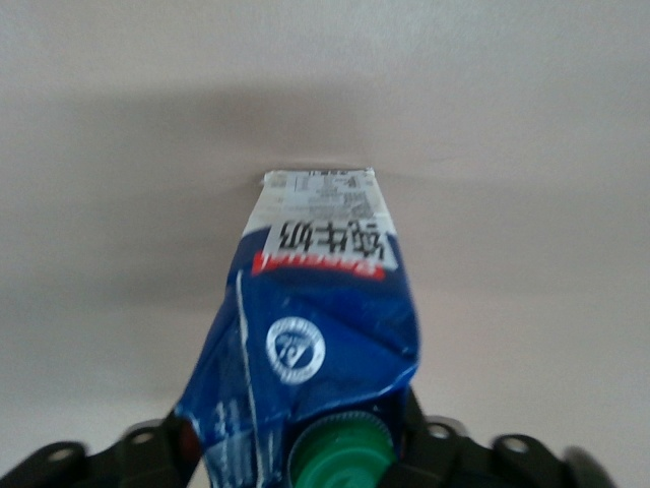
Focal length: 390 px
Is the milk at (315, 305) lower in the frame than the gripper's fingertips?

No.

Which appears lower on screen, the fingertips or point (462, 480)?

In the shot, point (462, 480) appears lower than the fingertips.

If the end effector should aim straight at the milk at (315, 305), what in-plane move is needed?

Move the gripper 0.7 centimeters to the right and 4.7 centimeters up.

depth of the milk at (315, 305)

Its depth is about 11.8 centimeters.

